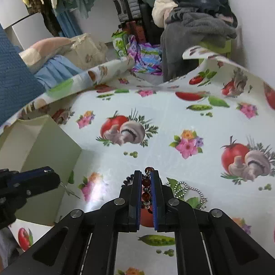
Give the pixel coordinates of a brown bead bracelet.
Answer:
[146,190]

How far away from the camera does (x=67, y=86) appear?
0.372 meters

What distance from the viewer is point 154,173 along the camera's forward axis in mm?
114

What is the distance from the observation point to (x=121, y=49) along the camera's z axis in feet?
3.799

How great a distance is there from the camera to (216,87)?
36.9cm

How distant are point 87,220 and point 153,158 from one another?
0.571 ft

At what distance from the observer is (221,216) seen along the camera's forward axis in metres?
0.058

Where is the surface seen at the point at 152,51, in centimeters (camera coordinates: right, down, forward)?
(12.6, -76.8, 107.5)

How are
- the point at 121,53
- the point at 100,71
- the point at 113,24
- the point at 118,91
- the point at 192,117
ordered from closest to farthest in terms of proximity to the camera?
the point at 192,117 < the point at 118,91 < the point at 100,71 < the point at 121,53 < the point at 113,24

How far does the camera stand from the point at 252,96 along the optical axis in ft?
0.807

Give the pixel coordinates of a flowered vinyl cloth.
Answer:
(190, 123)

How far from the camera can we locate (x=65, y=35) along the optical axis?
1642 mm

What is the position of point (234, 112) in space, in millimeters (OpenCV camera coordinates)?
(197, -51, 233)

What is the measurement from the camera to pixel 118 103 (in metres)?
0.325

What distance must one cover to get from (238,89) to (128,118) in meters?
0.310

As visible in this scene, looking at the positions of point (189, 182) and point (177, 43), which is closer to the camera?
point (189, 182)

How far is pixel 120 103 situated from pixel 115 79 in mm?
357

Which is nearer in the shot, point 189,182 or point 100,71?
point 189,182

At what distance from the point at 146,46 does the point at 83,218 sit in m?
1.458
